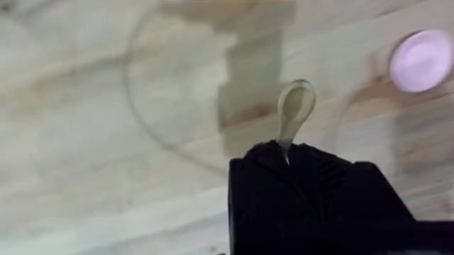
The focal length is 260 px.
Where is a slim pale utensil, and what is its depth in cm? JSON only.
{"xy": [294, 106], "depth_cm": 19.2}
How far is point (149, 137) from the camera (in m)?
0.385
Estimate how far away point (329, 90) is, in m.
0.368
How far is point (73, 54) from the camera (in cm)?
34.7
